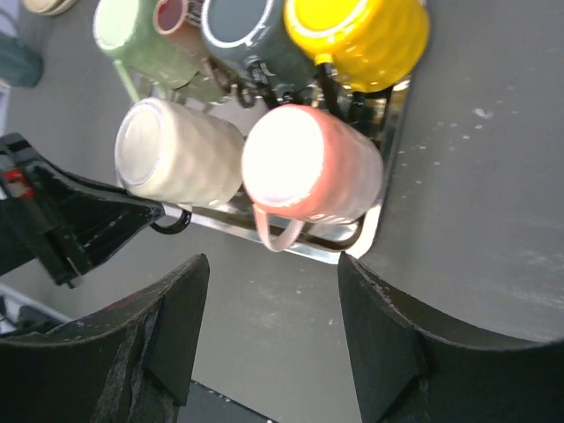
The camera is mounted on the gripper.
1. the pink mug seen at (312,169), width
[A] 109 mm
[B] 213 mm
[C] 415 mm
A
2. Tell which is farther away: the cream mug seen at (179,153) or the metal tray.
[A] the metal tray
[B] the cream mug
A
3. closer one? the yellow mug seen at (373,40) / the blue mug seen at (20,62)
[A] the blue mug
[B] the yellow mug
B
